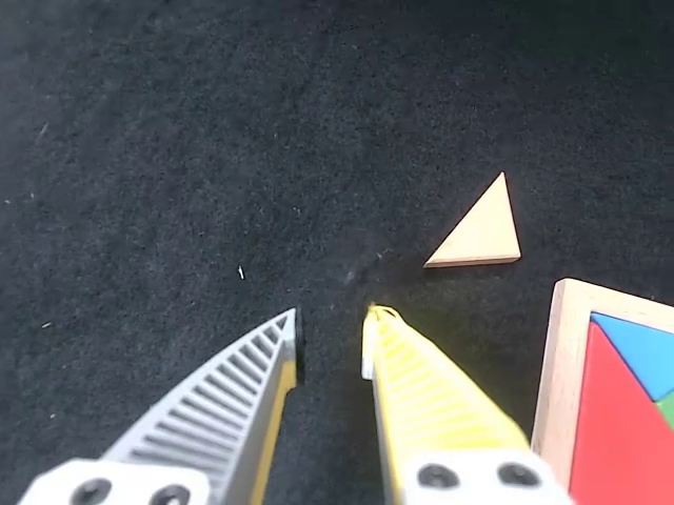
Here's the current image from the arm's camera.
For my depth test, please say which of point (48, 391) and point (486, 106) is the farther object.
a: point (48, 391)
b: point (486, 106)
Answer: b
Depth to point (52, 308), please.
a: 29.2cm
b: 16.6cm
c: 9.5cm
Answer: b
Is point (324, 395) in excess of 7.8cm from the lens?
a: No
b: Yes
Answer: b
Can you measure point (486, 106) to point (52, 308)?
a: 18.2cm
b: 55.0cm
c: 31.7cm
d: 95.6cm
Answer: a
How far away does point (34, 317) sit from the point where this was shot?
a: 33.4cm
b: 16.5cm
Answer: b
